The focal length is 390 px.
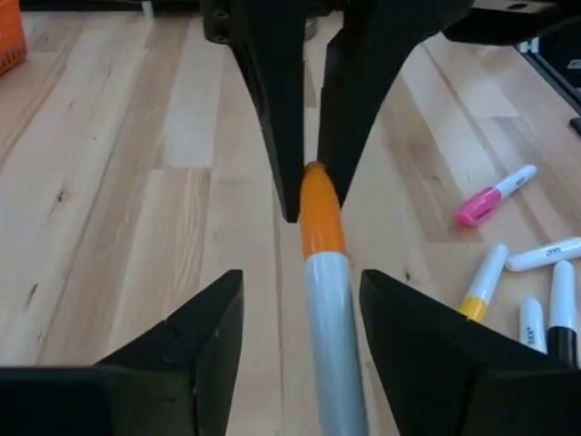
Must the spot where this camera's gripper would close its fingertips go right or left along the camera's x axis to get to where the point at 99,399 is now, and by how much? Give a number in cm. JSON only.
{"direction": "left", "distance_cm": 2.2}

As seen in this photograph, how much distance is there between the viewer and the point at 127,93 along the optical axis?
1.151 feet

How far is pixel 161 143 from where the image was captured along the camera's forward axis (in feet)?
0.999

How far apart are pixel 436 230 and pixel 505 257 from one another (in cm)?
4.2

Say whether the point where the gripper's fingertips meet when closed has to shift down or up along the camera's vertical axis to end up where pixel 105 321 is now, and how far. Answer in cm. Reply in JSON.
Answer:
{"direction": "down", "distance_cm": 3.5}

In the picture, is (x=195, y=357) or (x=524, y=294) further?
(x=524, y=294)

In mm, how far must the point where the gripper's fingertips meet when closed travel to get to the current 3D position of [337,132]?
51

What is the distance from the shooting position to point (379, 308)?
0.094 m

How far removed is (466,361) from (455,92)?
36.6 centimetres

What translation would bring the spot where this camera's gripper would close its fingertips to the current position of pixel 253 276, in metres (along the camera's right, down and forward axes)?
(-0.026, 0.014, 0.117)

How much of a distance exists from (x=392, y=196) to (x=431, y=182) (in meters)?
0.035

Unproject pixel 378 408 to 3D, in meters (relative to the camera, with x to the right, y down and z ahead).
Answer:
(0.040, 0.088, 0.182)

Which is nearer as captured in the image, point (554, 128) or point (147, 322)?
point (147, 322)

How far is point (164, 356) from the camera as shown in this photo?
0.059 metres

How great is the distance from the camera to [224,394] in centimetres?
8.0

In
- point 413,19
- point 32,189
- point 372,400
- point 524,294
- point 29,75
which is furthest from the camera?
point 29,75

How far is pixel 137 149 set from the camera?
0.980 ft

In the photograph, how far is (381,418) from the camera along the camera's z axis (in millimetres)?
180

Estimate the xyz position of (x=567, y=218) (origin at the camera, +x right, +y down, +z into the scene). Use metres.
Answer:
(0.186, 0.000, 0.271)

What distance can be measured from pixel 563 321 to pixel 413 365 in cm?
17.5

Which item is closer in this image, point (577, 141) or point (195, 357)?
point (195, 357)

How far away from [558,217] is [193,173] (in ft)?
0.832

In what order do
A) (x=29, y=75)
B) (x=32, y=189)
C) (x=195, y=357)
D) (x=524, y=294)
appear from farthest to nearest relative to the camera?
(x=29, y=75) → (x=32, y=189) → (x=524, y=294) → (x=195, y=357)

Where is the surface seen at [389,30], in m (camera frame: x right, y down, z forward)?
(0.028, -0.054, 0.115)

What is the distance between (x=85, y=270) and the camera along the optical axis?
0.732 feet

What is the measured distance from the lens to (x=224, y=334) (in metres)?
0.078
